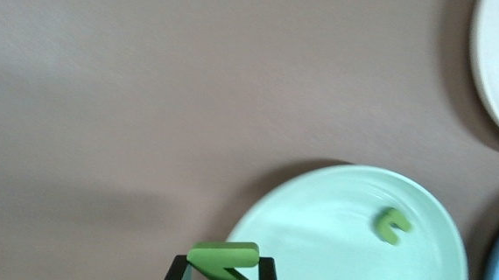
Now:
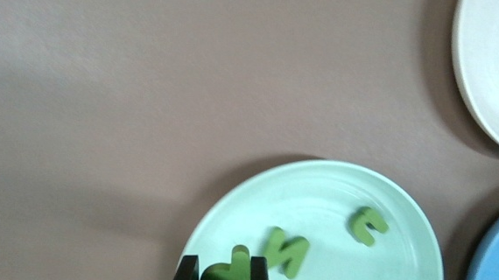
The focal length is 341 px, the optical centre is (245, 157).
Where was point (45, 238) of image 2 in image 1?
[84, 247]
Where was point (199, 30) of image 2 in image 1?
[226, 41]
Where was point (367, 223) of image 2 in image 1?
[391, 223]
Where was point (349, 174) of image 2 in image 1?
[374, 177]
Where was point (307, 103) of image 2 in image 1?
[331, 109]
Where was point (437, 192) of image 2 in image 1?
[457, 191]
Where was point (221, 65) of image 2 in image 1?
[248, 74]
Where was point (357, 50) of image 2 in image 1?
[378, 55]
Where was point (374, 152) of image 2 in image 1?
[396, 154]
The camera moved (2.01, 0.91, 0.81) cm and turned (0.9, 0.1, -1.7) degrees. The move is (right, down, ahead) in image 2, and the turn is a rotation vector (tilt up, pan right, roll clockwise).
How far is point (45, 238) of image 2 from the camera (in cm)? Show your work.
Same point in image 1: (84, 247)
Lens distortion: small
With the camera's turn undone = (84, 247) rotated by (-0.9, -0.1, 1.7) degrees = (80, 248)
Disparity in x = 80 − 45 = 35 px
Pixels from centre = 80 − 245 = -165 px
Depth = (focal length × move right − pixels from centre × move ahead) ÷ disparity = (341 × 2.01 − (-165) × 0.81) ÷ 35 = (685.41 − (-133.65)) ÷ 35 = 819.06 ÷ 35 = 23.4 cm
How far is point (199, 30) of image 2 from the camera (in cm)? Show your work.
Same point in image 1: (226, 41)
Lens distortion: small
With the camera's turn undone = (226, 41) rotated by (-0.9, -0.1, 1.7) degrees = (229, 46)
Disparity in x = 229 − 199 = 30 px
Pixels from centre = 229 − 245 = -16 px
Depth = (focal length × move right − pixels from centre × move ahead) ÷ disparity = (341 × 2.01 − (-16) × 0.81) ÷ 30 = (685.41 − (-12.96)) ÷ 30 = 698.37 ÷ 30 = 23.3 cm
